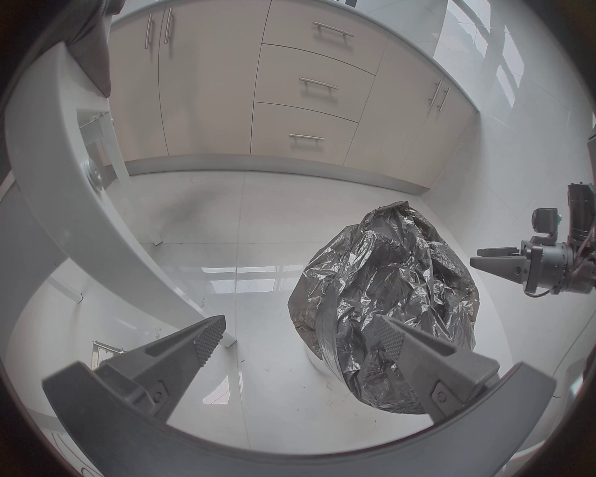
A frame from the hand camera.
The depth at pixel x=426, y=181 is 906 mm.
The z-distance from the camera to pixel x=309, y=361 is 302 mm.
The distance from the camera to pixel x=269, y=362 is 286 mm.
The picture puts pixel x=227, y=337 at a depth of 271 mm.
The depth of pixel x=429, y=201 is 1023 mm.
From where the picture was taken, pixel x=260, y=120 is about 542 mm away.
